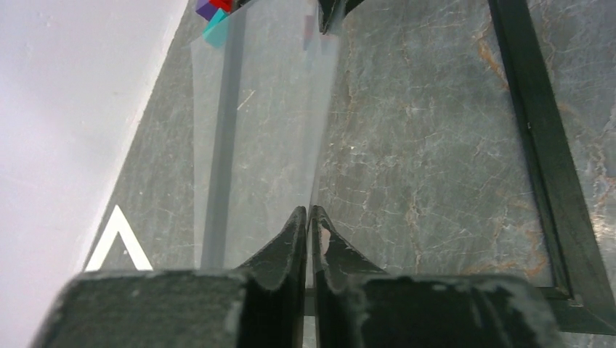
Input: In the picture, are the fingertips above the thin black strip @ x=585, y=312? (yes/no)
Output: Yes
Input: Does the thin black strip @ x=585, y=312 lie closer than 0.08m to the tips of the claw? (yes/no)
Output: No
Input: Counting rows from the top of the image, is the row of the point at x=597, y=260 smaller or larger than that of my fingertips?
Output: Larger
